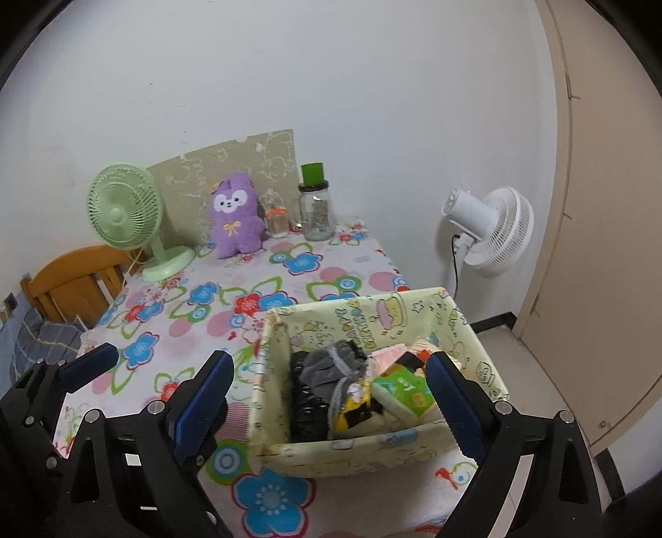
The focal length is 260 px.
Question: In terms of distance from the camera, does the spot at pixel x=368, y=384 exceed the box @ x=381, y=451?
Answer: Yep.

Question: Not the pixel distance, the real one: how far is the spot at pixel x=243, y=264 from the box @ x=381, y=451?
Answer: Around 20.5 inches.

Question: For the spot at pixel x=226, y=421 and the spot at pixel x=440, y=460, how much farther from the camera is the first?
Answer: 2.5 inches, approximately.

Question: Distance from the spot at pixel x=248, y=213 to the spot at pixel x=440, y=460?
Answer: I get 24.8 inches.

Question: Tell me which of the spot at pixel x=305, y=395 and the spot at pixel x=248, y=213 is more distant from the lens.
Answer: The spot at pixel x=248, y=213, it's more distant.

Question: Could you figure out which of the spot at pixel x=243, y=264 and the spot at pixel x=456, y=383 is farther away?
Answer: The spot at pixel x=243, y=264, by depth.

